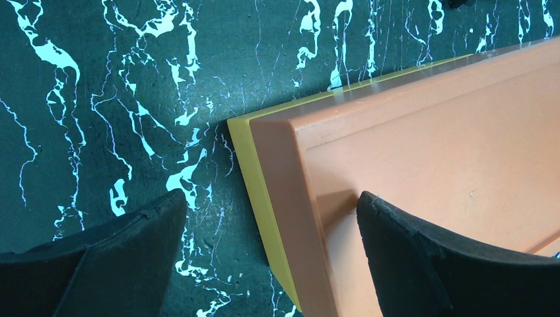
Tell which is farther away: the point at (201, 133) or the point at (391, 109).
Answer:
The point at (201, 133).
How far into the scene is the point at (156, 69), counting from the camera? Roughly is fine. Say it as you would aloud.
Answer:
Two hundred thirty-seven millimetres.
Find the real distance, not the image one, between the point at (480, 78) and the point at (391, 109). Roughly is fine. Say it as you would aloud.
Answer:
Sixty-nine millimetres.
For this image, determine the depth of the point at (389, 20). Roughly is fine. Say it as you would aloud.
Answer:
Three hundred twelve millimetres.
